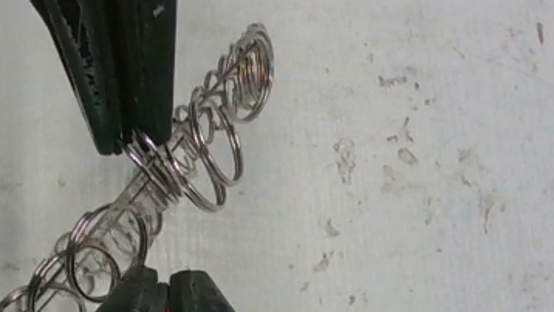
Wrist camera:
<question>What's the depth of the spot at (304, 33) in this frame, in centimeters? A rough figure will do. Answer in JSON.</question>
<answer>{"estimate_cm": 34}</answer>
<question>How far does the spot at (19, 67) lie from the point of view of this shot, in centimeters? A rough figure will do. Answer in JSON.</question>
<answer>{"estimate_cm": 28}</answer>
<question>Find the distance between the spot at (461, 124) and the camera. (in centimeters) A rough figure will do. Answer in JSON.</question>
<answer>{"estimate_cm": 35}</answer>
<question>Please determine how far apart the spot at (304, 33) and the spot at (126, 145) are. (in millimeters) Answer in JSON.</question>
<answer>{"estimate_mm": 222}</answer>
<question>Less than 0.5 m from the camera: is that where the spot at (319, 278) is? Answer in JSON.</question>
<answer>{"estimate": true}</answer>
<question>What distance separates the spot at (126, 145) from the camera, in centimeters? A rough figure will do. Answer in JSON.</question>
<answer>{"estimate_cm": 13}</answer>
